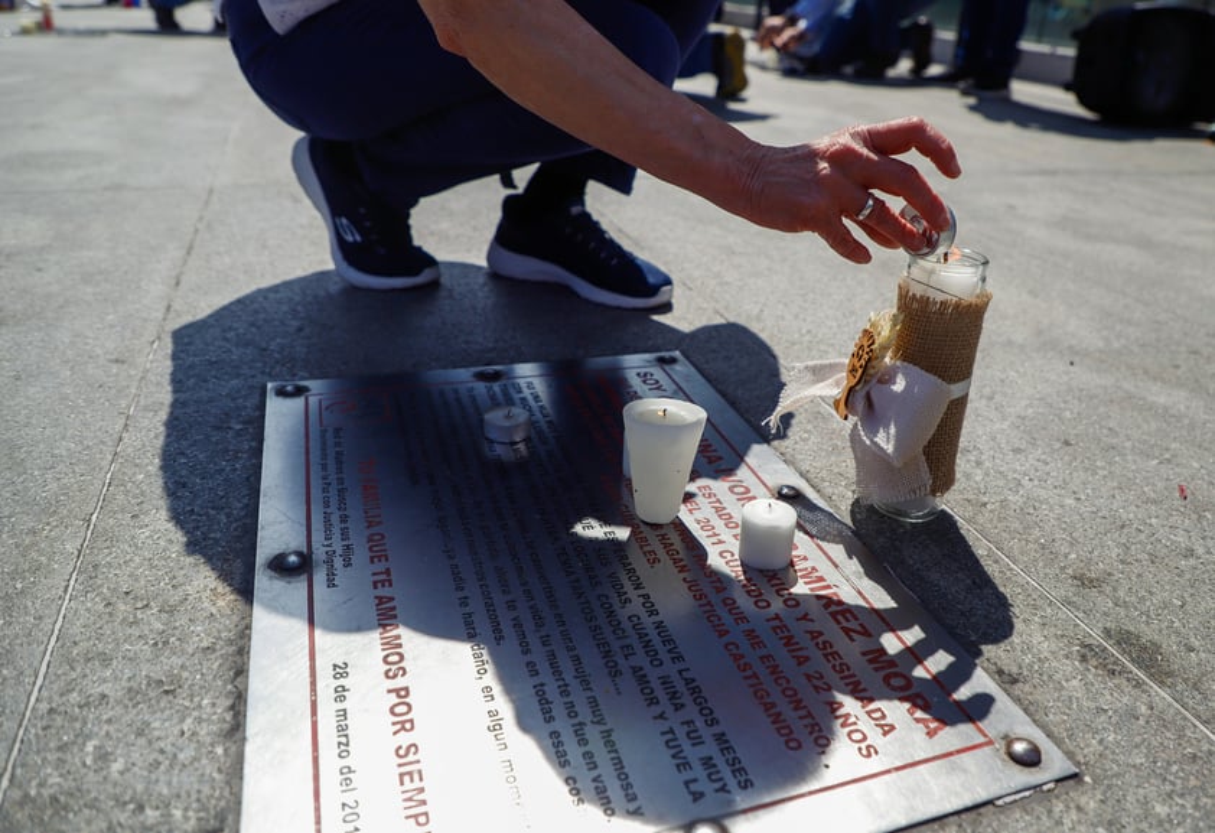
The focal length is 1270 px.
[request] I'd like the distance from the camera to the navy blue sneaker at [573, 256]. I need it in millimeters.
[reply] It's 1449 millimeters away.
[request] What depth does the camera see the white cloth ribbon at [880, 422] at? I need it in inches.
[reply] The depth is 37.3 inches.
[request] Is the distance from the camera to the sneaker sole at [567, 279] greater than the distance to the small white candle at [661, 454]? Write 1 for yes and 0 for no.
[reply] 1
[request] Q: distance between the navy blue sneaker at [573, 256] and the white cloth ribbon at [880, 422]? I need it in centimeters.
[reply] My estimate is 58.7 centimeters.
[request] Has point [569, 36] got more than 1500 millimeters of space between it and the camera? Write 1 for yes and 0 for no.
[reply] 0
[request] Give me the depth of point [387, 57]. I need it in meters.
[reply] Estimated at 1.228 meters.
